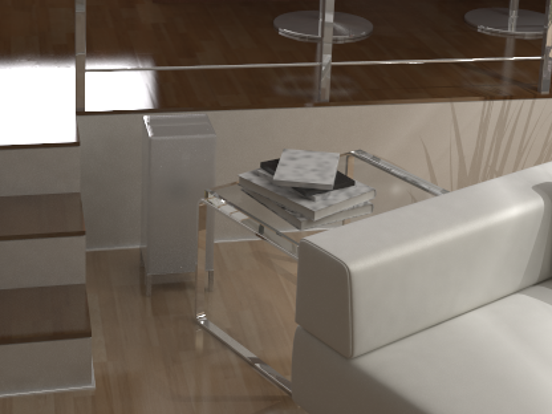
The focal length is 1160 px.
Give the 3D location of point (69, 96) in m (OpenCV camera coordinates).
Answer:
(-0.64, -0.34, 3.60)

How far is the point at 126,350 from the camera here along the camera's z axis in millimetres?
3152

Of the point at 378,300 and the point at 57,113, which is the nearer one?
the point at 378,300

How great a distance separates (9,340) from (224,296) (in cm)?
73

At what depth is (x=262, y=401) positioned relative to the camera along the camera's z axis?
9.73 ft

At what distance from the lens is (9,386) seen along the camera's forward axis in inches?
116

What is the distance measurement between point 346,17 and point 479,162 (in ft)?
3.22

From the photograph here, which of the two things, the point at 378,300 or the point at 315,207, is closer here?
the point at 378,300

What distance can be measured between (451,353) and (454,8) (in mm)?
2664

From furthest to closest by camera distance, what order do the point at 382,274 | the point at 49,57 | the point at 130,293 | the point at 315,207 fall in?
the point at 49,57
the point at 130,293
the point at 315,207
the point at 382,274

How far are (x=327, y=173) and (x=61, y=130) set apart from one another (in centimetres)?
82

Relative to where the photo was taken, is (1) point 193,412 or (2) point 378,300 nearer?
(2) point 378,300

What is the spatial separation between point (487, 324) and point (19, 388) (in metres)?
1.16

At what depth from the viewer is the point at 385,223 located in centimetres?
253

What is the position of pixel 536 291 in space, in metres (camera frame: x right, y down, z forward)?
(0.59, 0.19, 2.69)

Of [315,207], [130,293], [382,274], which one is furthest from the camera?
[130,293]

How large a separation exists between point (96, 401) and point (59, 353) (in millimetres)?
145

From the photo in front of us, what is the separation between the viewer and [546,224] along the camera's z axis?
2702mm

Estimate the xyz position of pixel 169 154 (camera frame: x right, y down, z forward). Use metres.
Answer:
(-0.30, -0.15, 3.26)

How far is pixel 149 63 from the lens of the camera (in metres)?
3.94

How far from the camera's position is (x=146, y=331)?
325cm

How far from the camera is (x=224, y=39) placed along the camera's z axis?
13.9 feet

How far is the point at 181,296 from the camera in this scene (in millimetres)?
3425
